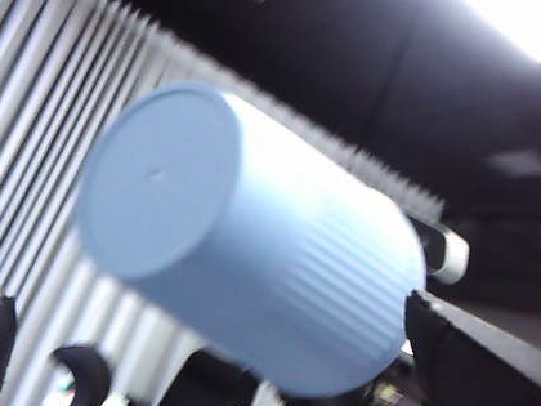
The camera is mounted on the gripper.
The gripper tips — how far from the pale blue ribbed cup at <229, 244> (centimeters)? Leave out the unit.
1.7
